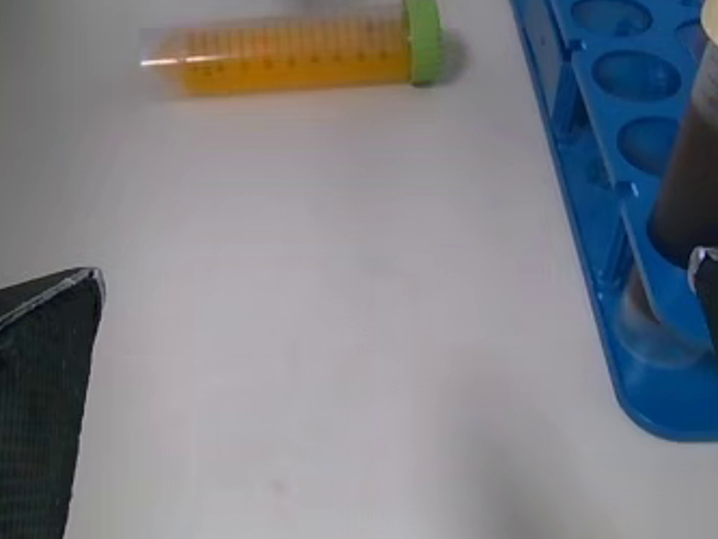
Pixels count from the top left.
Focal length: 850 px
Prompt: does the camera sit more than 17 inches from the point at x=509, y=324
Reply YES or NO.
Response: NO.

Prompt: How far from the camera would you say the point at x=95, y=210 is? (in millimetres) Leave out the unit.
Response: 297

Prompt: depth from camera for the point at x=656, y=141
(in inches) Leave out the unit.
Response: 10.1

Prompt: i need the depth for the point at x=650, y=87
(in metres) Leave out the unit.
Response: 0.281

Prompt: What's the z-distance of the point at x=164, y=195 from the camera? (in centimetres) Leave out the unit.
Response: 30.1

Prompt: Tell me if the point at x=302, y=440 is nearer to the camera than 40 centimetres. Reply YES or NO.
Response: YES.

